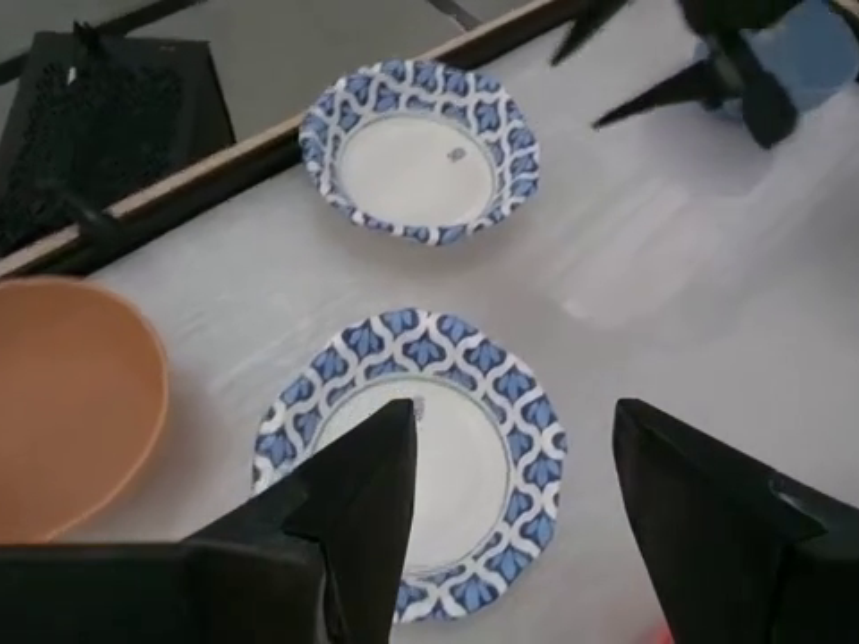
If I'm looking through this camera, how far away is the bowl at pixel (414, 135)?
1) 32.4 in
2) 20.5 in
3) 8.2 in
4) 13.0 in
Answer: 2) 20.5 in
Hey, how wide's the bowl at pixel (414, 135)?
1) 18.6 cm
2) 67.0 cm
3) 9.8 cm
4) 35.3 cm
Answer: 1) 18.6 cm
